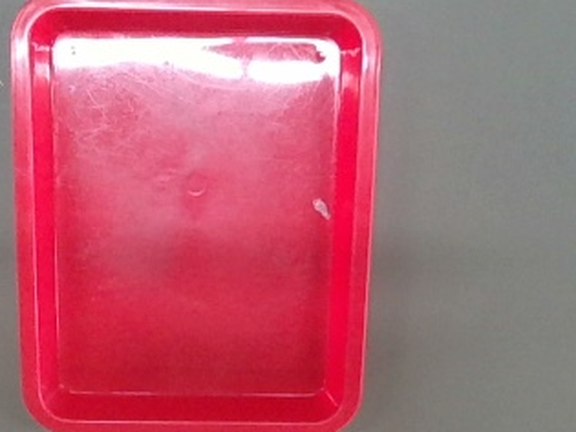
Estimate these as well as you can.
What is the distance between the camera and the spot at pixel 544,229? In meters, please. 0.582 meters.
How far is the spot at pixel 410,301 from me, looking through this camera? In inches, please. 22.7 inches.
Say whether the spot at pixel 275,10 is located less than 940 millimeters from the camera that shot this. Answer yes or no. Yes.
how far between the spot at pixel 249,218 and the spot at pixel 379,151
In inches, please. 4.4 inches.
